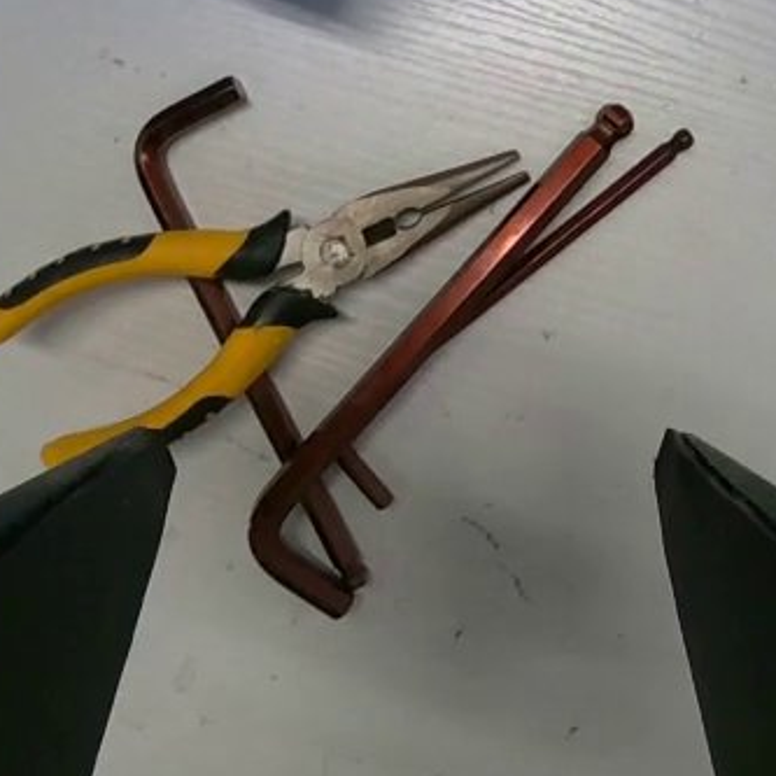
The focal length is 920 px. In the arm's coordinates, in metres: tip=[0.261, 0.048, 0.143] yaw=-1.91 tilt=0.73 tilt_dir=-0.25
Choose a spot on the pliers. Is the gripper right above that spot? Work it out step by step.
Pliers: at (220, 383)
Spot straight below the gripper: (461, 335)
Gap right in the image ≈ -0.069 m
Gap up in the image ≈ -0.013 m
Image right, in the arm's axes = (cos(yaw), sin(yaw)) = (cos(-1.91), sin(-1.91)) = (-0.333, -0.943)
Image up, in the arm's axes = (-sin(yaw), cos(yaw)) = (0.943, -0.333)
Move = gap right × image right + gap up × image up = -0.069 × (-0.333, -0.943) + (-0.013) × (0.943, -0.333) = (0.011, 0.069) m
Target = tip + move = (0.261, 0.048) + (0.011, 0.069) = (0.272, 0.117) m
Length of the move = √(0.011² + 0.069²) = 0.070 m
Lined up (within 0.02 m)? 0.070 ≥ 0.02, so no
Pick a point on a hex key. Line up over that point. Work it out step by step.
Hex key: at (217, 304)
Spot straight below the gripper: (461, 335)
Gap right in the image ≈ -0.074 m
Gap up in the image ≈ 0.009 m
Image right, in the arm's axes = (cos(yaw), sin(yaw)) = (cos(-1.91), sin(-1.91)) = (-0.333, -0.943)
Image up, in the arm's axes = (-sin(yaw), cos(yaw)) = (0.943, -0.333)
Move = gap right × image right + gap up × image up = -0.074 × (-0.333, -0.943) + 0.009 × (0.943, -0.333) = (0.033, 0.067) m
Target = tip + move = (0.261, 0.048) + (0.033, 0.067) = (0.294, 0.115) m
Length of the move = √(0.033² + 0.067²) = 0.075 m
Lined up to begin with (within 0.02 m)? 0.075 ≥ 0.02, so no
